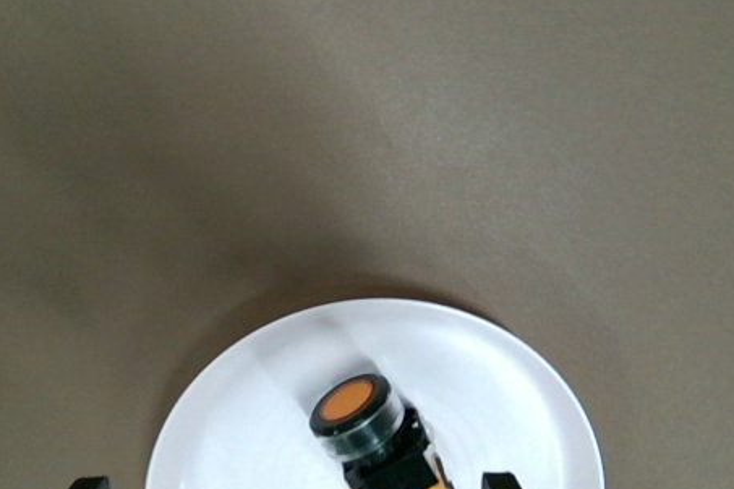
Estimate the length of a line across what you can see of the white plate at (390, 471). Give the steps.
True span ≈ 18.2 cm
Edge pixels: (148, 471), (601, 471)
Span in pixels = 601 - 148 = 453 px
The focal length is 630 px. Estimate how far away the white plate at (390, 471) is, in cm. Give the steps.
Depth = focal length × true span / span in pixels = 630 × 18.2 / 453 = 25.3 cm
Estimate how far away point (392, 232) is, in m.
0.245
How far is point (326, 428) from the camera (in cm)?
23.2
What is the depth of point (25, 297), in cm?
24.6
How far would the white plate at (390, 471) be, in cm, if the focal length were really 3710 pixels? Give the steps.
Depth = focal length × true span / span in pixels = 3710 × 18.2 / 453 = 149.1 cm
